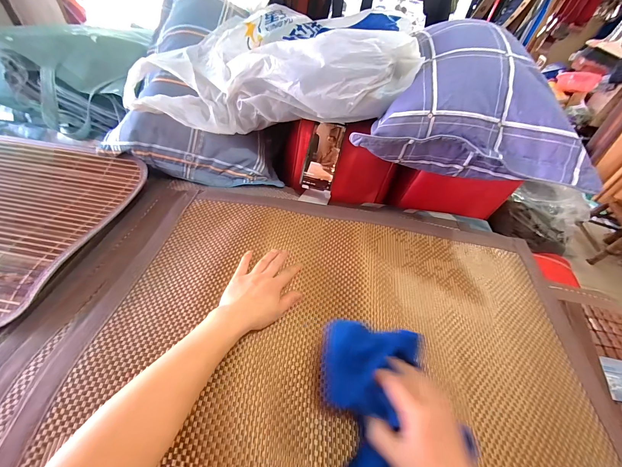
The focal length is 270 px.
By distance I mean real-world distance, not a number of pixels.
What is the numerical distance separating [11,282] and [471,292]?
73.8 cm

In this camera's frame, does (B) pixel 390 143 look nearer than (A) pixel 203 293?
No

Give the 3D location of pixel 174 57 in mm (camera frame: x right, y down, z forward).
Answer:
(-283, -364, 566)

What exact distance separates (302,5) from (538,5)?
30.96 inches

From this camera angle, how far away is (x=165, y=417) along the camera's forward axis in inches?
10.74

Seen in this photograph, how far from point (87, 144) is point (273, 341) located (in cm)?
65.2

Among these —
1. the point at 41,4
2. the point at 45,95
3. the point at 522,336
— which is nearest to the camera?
the point at 522,336

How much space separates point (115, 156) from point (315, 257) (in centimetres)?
49.2

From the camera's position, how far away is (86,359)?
34.6 cm

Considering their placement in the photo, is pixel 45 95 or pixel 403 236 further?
pixel 45 95

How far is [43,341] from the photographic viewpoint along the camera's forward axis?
37.1cm

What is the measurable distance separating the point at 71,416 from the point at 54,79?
72.2cm

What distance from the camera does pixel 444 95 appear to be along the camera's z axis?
46.2 centimetres

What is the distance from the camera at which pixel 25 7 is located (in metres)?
0.91

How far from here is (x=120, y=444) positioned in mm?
238

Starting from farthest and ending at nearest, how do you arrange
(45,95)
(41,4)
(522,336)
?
(41,4) → (45,95) → (522,336)

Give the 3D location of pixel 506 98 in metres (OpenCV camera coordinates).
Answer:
(0.330, -0.228, 0.463)

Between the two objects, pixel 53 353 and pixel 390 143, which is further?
pixel 390 143

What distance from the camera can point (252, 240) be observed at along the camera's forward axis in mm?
506

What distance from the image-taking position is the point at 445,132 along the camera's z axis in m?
0.48

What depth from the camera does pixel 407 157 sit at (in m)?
0.52

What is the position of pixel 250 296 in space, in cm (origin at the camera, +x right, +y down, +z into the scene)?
(-8.6, 8.9, 38.9)

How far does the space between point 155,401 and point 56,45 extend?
823 millimetres
